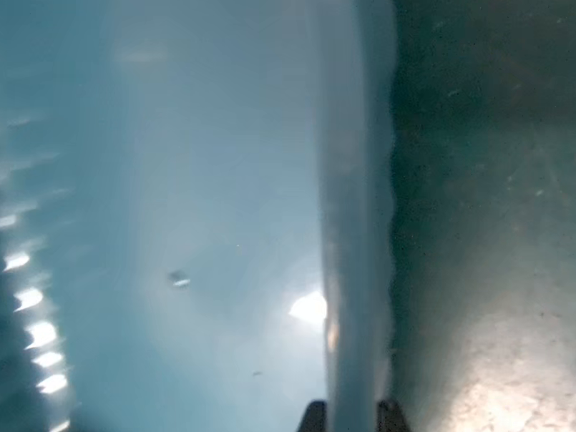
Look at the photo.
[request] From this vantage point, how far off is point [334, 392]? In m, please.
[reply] Around 0.075 metres.
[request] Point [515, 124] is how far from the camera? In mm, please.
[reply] Depth: 127 millimetres.
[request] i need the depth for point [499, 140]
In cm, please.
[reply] Its depth is about 13.0 centimetres.
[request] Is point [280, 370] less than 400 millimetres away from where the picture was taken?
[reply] yes
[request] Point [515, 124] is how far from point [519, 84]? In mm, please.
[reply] They're about 10 millimetres apart.
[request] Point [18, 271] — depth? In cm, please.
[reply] 20.1 centimetres or so.
